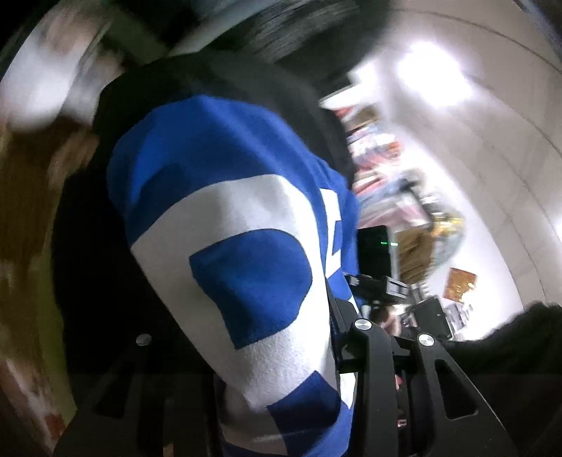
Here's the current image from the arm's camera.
Q1. Give me the range from the camera to the spot at (420,109). Report lengths in m. Leave out the unit.
A1. 2.35

Q2. am i right that the spot at (420,327) is further from camera than the spot at (339,98)
Reply YES or NO.
A2. NO

Q3. Which is nearer to us in this shot, the spot at (421,119) or the spot at (247,235)?
A3. spot at (247,235)

